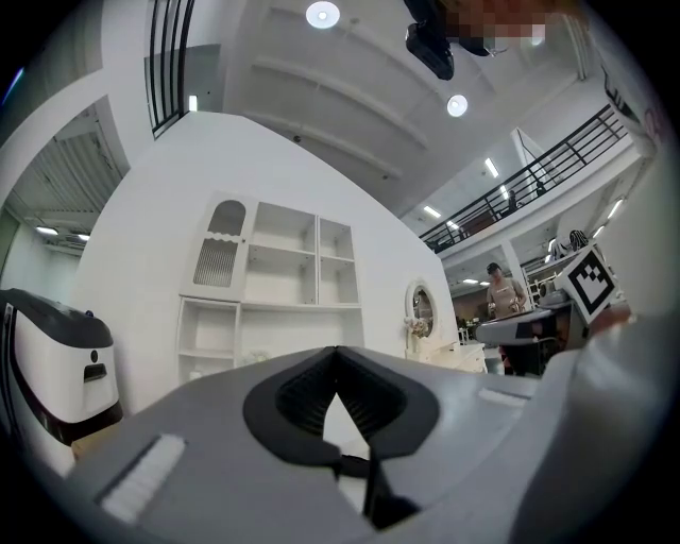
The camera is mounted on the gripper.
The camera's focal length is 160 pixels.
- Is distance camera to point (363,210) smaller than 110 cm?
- No.
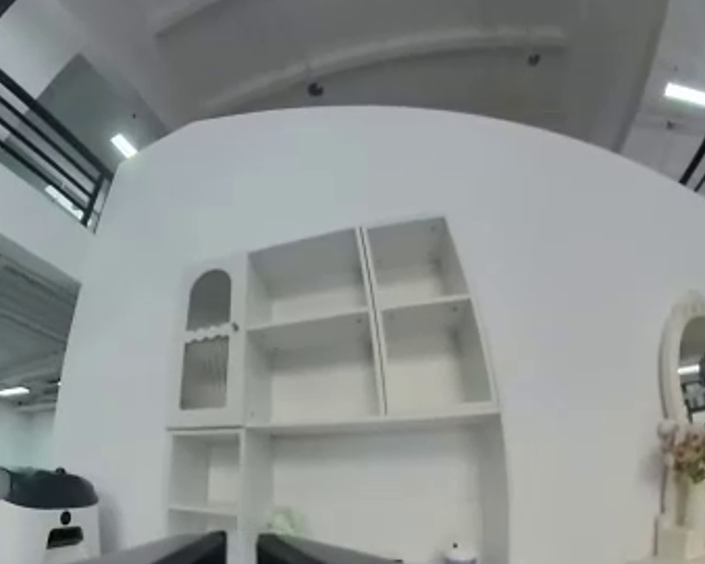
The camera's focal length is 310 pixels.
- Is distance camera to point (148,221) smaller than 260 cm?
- Yes.
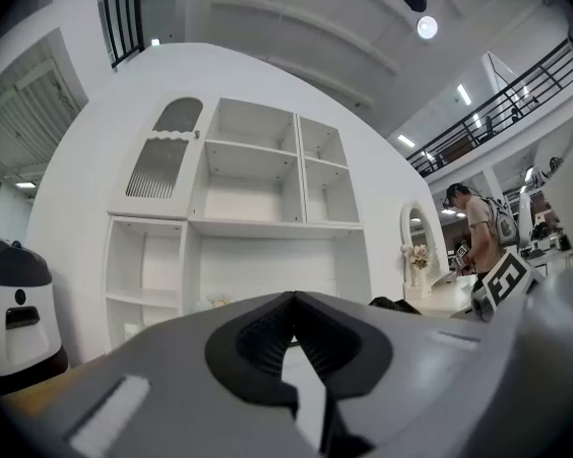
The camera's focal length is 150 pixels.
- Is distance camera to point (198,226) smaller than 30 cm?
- No.
